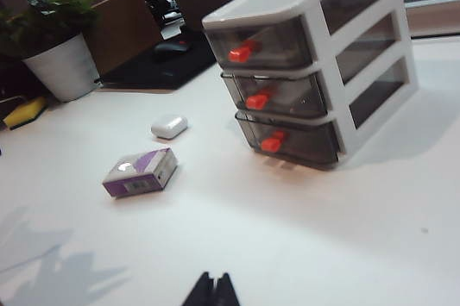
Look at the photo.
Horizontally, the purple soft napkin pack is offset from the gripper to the left.
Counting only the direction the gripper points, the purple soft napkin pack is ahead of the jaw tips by 30.4 cm.
